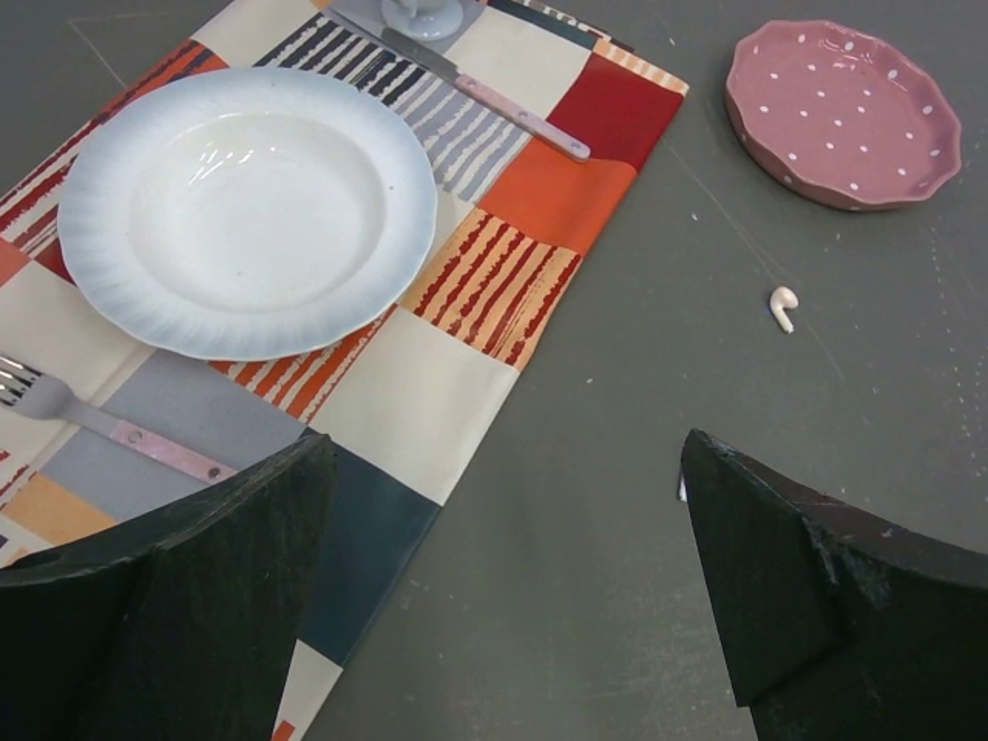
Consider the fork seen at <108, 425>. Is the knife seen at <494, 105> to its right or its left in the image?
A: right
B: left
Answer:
A
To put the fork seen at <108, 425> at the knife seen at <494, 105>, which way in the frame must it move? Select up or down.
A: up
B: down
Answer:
A
